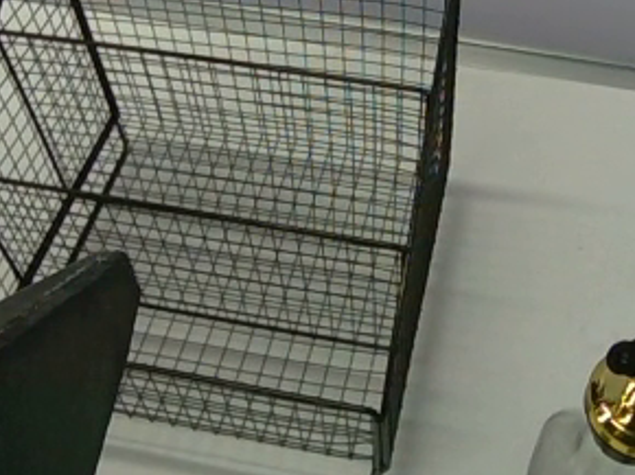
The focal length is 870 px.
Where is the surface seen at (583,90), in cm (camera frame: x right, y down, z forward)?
(21.9, -12.0, 68.8)

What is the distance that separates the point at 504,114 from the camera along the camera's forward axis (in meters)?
0.679

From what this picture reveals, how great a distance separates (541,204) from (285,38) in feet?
0.892

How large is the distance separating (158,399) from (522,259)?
260 mm

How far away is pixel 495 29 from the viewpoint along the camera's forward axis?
719 mm

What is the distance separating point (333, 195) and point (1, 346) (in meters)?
0.540

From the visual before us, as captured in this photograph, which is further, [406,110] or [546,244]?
[406,110]

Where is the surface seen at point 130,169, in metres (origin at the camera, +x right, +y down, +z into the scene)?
(-0.142, -0.053, 0.670)

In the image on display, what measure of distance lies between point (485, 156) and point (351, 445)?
249mm

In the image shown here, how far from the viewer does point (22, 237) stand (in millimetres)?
611

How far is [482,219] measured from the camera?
623 millimetres

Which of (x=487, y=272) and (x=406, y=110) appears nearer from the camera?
(x=487, y=272)

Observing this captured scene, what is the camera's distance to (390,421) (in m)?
0.489

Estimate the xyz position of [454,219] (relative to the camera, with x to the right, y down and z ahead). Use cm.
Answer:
(10.0, -1.3, 62.5)

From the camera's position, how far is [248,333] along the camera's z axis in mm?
583

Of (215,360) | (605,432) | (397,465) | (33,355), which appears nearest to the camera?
(33,355)

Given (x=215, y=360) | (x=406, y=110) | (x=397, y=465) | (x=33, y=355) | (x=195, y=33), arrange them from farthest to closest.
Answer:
(x=195, y=33), (x=406, y=110), (x=215, y=360), (x=397, y=465), (x=33, y=355)

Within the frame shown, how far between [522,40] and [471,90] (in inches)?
2.92

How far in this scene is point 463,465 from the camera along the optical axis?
525mm

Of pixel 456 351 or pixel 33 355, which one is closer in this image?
pixel 33 355

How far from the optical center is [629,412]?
264mm

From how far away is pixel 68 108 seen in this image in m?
0.689

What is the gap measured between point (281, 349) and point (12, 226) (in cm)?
19.8
